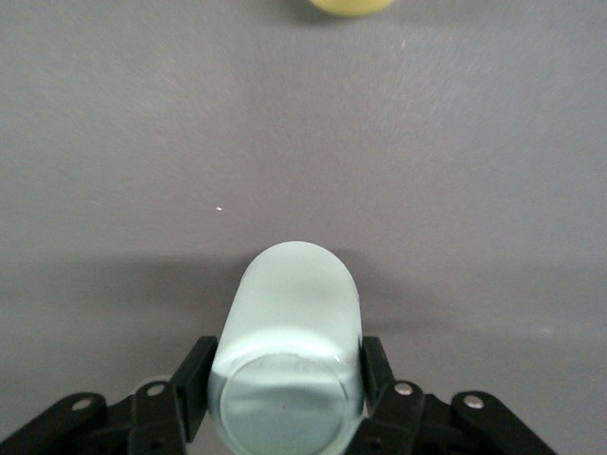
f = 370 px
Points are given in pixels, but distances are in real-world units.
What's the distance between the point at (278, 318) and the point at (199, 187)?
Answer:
0.133 m
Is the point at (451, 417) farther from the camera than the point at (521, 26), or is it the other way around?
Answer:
the point at (521, 26)
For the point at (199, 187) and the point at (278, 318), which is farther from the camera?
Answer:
the point at (199, 187)
